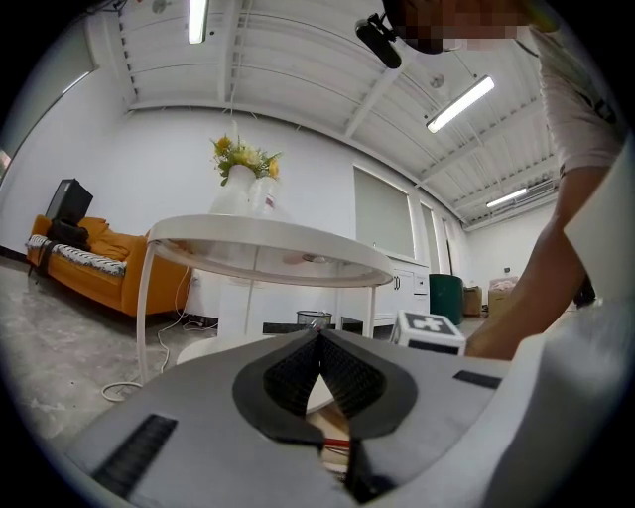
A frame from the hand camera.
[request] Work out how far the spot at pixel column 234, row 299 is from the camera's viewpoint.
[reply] 91.1 cm
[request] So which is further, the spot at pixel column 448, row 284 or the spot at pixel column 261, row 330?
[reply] the spot at pixel column 448, row 284
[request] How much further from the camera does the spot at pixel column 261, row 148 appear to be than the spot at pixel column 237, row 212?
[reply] 130.1 cm
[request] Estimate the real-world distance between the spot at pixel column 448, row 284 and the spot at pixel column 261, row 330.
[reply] 214.4 cm
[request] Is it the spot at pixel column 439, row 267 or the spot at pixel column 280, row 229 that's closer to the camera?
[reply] the spot at pixel column 280, row 229
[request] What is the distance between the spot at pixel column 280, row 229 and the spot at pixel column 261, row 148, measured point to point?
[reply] 213.0 cm
